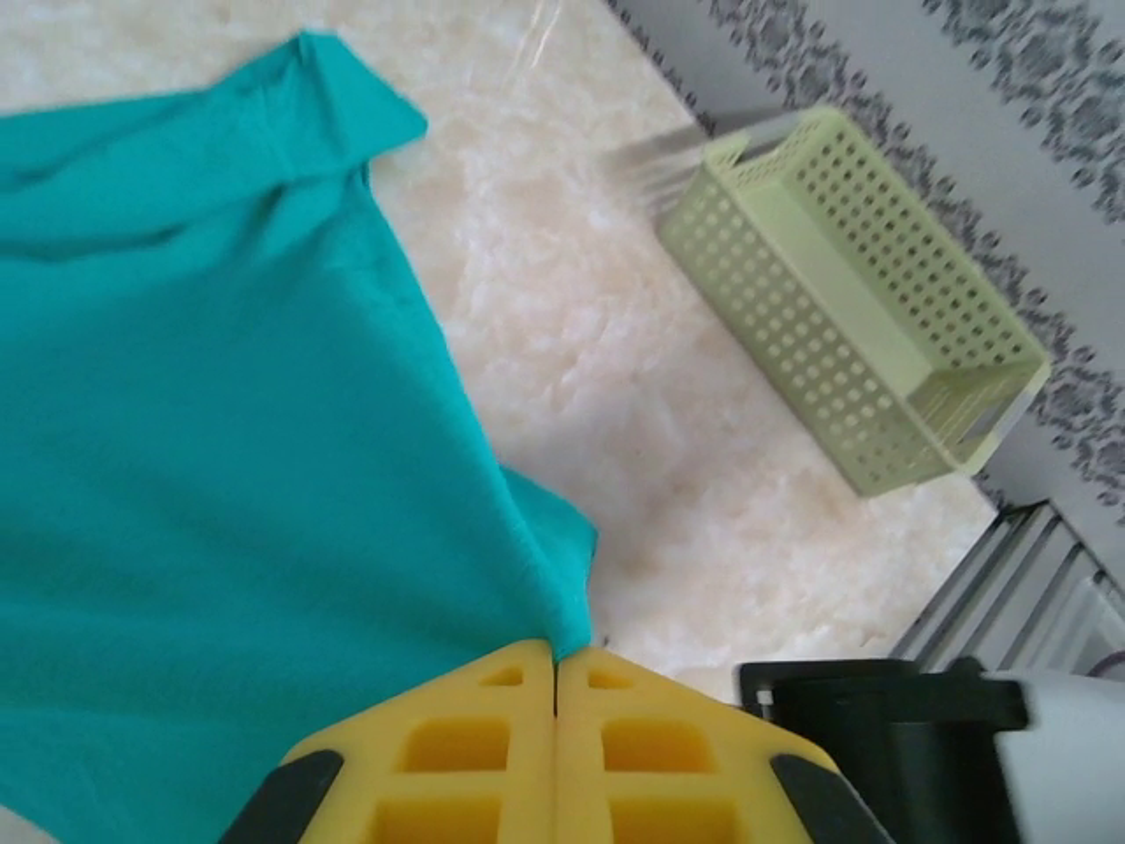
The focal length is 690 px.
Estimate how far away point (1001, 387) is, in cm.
55.4
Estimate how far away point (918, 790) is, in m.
0.173
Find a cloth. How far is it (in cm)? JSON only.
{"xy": [213, 377], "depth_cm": 34.1}
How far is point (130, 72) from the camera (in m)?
0.424
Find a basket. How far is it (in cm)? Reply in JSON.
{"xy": [869, 317], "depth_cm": 62.4}
